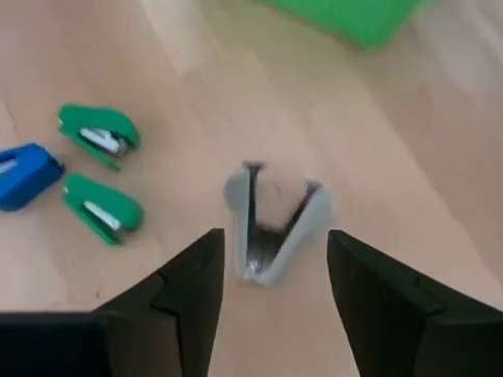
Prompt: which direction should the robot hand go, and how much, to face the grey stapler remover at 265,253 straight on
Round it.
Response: 0 cm to the left, 3 cm down

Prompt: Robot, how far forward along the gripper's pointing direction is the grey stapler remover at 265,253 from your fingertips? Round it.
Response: 5 cm

